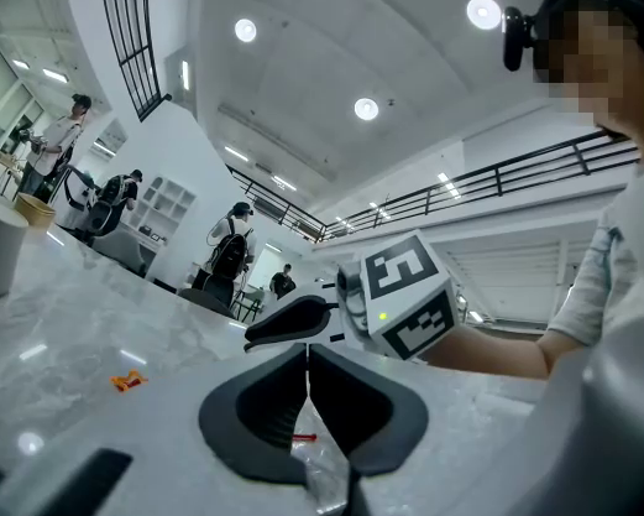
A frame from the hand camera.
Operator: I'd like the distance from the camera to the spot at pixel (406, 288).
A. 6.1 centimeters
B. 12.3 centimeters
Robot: B. 12.3 centimeters
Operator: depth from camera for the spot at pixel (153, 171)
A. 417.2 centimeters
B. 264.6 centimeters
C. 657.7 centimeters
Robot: B. 264.6 centimeters
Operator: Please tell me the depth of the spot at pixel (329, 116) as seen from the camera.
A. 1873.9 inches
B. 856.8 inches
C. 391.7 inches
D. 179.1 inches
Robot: D. 179.1 inches
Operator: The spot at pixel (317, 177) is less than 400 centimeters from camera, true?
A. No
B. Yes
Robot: A. No
